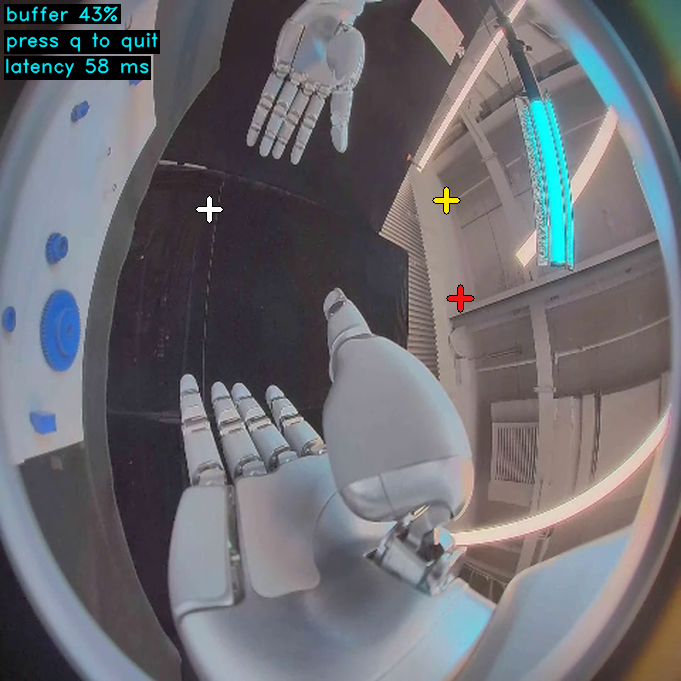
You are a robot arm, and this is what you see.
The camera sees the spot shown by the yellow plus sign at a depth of 218 centimetres.
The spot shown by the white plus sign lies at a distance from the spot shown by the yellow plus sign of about 285 centimetres.
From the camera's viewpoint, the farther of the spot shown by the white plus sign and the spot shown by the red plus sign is the spot shown by the red plus sign.
